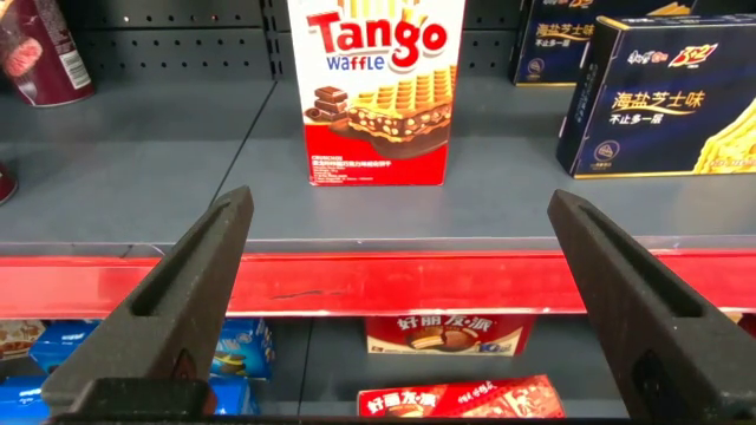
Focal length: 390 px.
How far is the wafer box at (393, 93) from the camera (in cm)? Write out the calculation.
True size ≈ 9.6 cm
Edges: (299, 93), (455, 93)
Size in pixels = 455 - 299 = 156 px
Depth = focal length × true size / size in pixels = 390 × 9.6 / 156 = 24.0 cm
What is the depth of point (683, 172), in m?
0.279
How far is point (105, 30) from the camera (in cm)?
46.6
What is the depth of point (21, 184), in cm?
28.9
